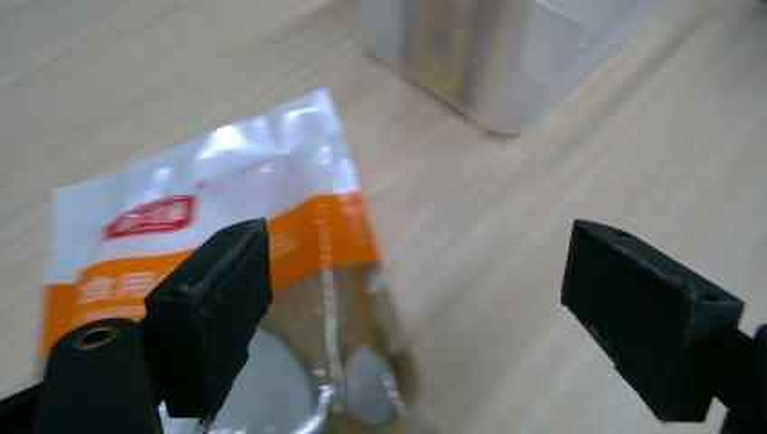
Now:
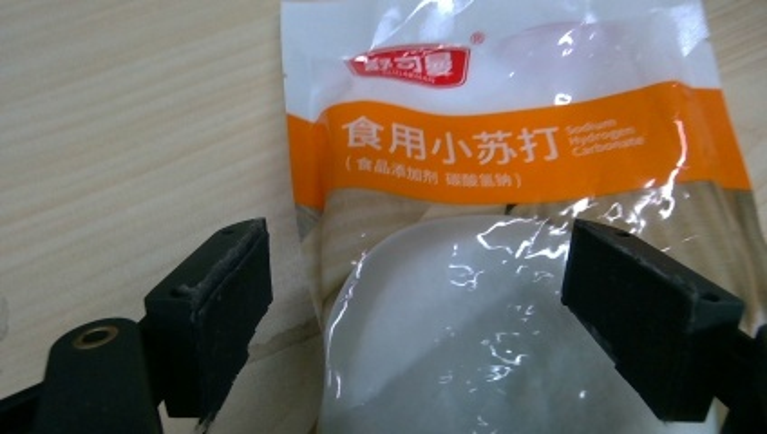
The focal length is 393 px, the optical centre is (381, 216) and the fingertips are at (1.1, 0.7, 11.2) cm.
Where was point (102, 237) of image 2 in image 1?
out of view
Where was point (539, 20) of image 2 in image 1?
[243, 163]
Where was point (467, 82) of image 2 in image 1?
[195, 221]
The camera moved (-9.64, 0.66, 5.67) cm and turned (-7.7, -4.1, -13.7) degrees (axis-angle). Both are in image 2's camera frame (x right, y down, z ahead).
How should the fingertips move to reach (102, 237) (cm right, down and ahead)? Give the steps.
In image 1: out of view, so can't triangulate
Depth by eye ~ 12.6 cm
Right of the camera ~ -9.1 cm
Down from the camera ~ 0.7 cm
Offset = (right, down, depth) - fingertips = (-9.1, 0.7, 12.6) - (1.1, 0.7, 11.2) = (-10.2, 0.0, 1.4) cm
Is that point where the fingertips would close? no
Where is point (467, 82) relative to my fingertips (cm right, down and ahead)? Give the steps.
In image 1: (195, 221)
Lens distortion: small
With the camera's turn undone = (195, 221) rotated by (7.7, 4.1, 13.7) degrees = (236, 129)
Disparity in x = 236 - 467 = -231 px
Pixels from centre = 236 - 381 = -145 px
Depth = (focal length * move right - pixels from centre * move ahead) / disparity = (393 * (-9.64) - (-145) * 5.67) / (-231) = (-3788.52 - (-822.15)) / (-231) = -2966.37 / (-231) = 12.8 cm
Right of the camera = (x - centre x) * depth / focal length = (467 - 381) * 12.8 / 393 = 2.8 cm
Down from the camera = (y - centre y) * depth / focal length = (82 - 216) * 12.8 / 393 = -4.4 cm
Offset = (right, down, depth) - fingertips = (2.8, -4.4, 12.8) - (1.1, 0.7, 11.2) = (1.7, -5.1, 1.6) cm
Is that point where the fingertips would close? no
